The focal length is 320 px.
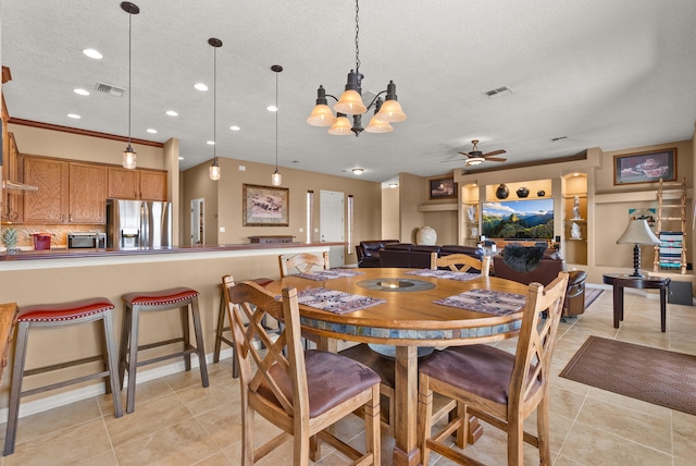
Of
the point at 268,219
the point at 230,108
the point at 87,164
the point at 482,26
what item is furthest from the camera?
the point at 268,219

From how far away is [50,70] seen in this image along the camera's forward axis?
3.10m

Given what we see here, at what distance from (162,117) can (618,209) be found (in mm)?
8379

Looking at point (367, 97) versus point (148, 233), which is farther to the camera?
point (148, 233)

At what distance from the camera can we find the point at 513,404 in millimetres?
1164

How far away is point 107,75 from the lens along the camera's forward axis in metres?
3.22

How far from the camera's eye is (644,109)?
4.25 meters

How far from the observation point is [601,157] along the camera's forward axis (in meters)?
6.55

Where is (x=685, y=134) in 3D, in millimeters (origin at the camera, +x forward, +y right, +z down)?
(5375, 5728, -1670)

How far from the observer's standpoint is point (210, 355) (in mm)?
2785

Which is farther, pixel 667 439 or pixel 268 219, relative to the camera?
pixel 268 219

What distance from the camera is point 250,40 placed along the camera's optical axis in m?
2.65

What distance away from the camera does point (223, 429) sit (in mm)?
1856

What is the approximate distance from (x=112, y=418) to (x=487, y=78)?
4276 millimetres

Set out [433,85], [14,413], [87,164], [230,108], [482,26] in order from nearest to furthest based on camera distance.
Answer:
[14,413], [482,26], [433,85], [230,108], [87,164]

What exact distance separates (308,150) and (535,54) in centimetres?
428

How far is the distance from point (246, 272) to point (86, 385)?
136 centimetres

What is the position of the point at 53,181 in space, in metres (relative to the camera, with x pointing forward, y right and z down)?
(4.69, -4.35, -0.76)

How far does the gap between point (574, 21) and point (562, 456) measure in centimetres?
294

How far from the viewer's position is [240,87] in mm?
3535

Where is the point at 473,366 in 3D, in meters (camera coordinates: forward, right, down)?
(1.38, 0.55, 0.58)

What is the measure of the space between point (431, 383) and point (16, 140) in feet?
20.4

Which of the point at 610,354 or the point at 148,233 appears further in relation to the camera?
the point at 148,233
